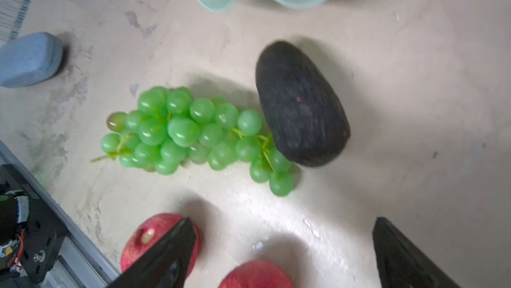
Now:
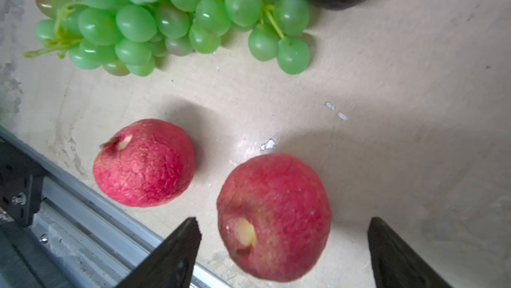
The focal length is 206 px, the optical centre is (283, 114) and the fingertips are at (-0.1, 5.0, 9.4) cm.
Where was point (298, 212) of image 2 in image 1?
out of view
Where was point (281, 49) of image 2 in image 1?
[272, 179]
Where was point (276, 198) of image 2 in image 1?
out of view
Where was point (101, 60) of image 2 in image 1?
[142, 165]
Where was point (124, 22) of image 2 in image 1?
[166, 152]
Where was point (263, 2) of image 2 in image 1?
[262, 147]
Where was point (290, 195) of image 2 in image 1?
out of view
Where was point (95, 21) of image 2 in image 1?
[147, 152]
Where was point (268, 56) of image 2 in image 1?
[263, 180]
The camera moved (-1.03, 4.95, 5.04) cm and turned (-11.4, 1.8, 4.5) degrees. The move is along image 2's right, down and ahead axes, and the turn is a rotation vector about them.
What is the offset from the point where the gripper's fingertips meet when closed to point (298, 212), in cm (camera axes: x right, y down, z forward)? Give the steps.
In image 1: out of view, so can't triangulate
Depth by eye ≈ 8.9 cm
Right of the camera ≈ 0.6 cm
Down from the camera ≈ 3.9 cm
Offset = (right, down, depth) - fingertips = (0.6, 3.9, 8.9) - (-0.1, 5.0, 9.4) = (0.7, -1.1, -0.5) cm
Between the fingers? maybe
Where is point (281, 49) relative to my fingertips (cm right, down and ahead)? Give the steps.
In image 1: (272, 179)
Lens distortion: small, but non-square pixels can throw off triangulation
Depth by eye ≈ 11.5 cm
Right of the camera ≈ -0.1 cm
Down from the camera ≈ -3.4 cm
Offset = (right, down, depth) - fingertips = (-0.1, -3.4, 11.5) - (-0.1, 5.0, 9.4) = (0.0, -8.4, 2.1) cm
Between the fingers? no
